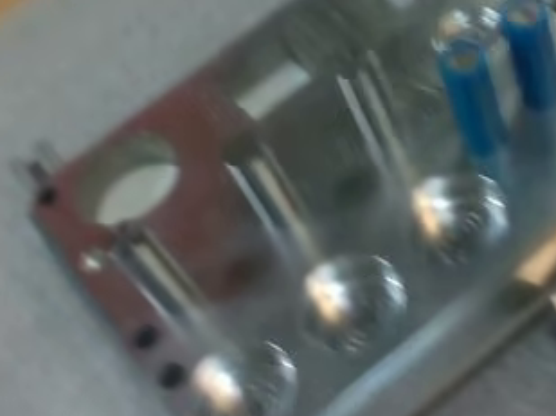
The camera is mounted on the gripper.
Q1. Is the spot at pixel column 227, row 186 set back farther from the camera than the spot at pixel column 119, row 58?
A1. No

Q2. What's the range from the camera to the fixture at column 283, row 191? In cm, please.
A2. 43cm

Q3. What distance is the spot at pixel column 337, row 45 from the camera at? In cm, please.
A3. 49cm

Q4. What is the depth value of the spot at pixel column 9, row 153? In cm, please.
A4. 60cm

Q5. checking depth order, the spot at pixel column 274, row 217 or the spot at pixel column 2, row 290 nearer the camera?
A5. The spot at pixel column 274, row 217

